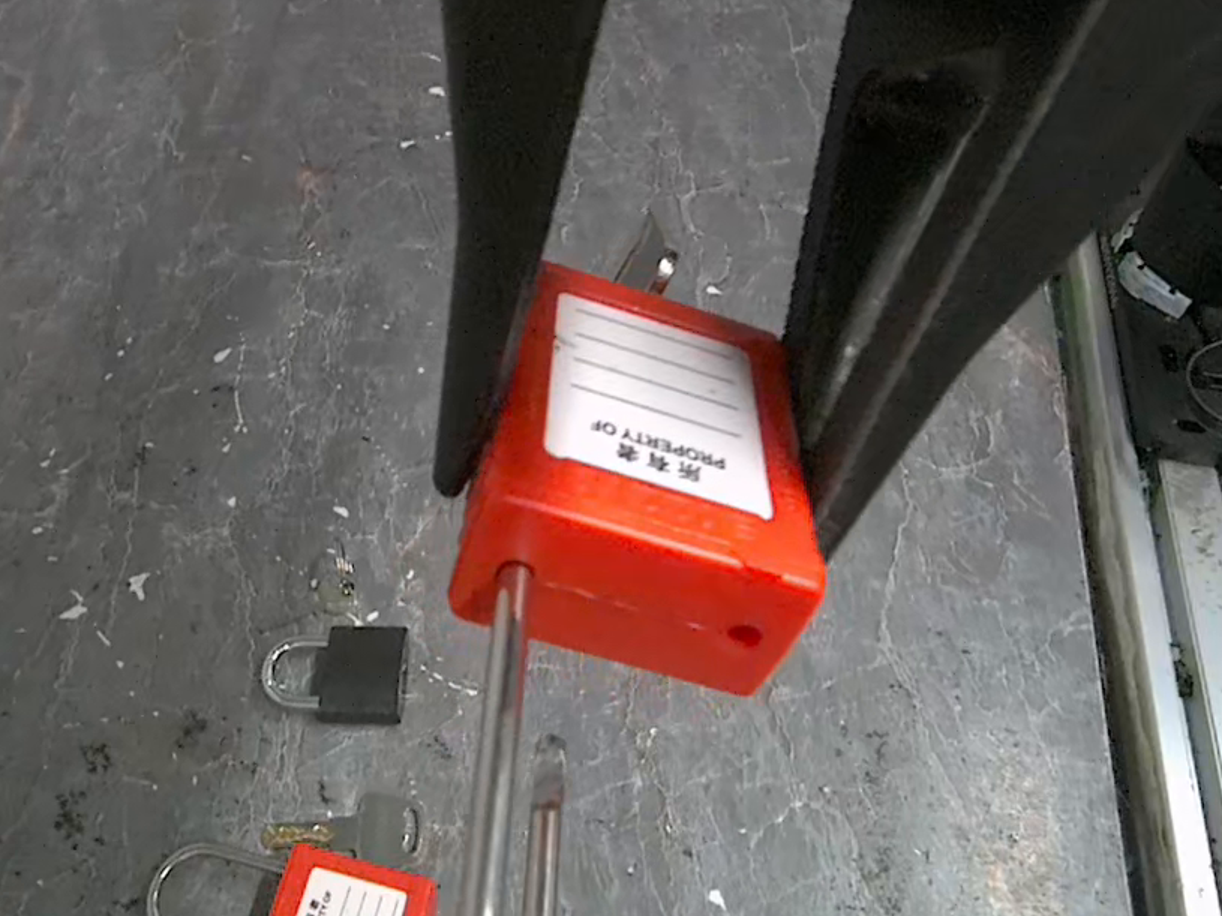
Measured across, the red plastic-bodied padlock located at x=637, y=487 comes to 4 cm.
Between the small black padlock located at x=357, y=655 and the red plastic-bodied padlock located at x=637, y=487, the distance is 26 cm.
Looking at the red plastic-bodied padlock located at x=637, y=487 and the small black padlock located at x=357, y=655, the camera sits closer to the red plastic-bodied padlock.
